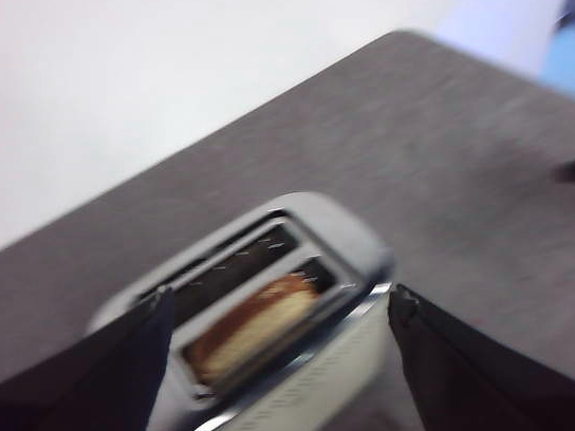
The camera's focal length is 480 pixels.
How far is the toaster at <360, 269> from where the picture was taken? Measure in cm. Approximately 42.3 cm
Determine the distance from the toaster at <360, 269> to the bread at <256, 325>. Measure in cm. Approximately 10.4 cm
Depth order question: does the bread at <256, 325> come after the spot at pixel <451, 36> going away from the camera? No
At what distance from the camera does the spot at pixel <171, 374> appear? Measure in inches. Approximately 14.6 in
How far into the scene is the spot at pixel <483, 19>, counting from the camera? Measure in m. Approximately 1.306 m
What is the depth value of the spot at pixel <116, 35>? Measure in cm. Approximately 63.6 cm
